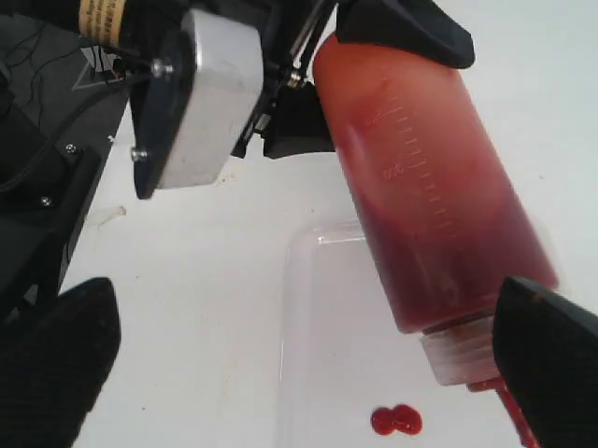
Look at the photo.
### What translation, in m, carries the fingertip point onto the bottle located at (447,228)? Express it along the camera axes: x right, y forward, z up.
0.045, 0.023, 0.026

